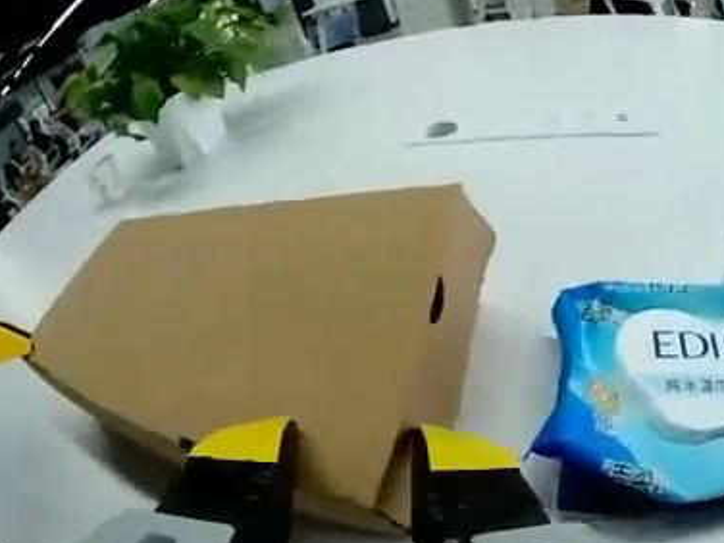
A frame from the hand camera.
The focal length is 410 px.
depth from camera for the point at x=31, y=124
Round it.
Around 406 cm.
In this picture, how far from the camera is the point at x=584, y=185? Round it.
Around 30 cm.
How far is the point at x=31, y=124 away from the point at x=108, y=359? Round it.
Around 629 cm.
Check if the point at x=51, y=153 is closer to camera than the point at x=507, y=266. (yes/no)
No.
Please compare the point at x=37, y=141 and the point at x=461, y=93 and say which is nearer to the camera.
The point at x=461, y=93.
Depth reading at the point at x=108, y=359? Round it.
Around 18 cm.
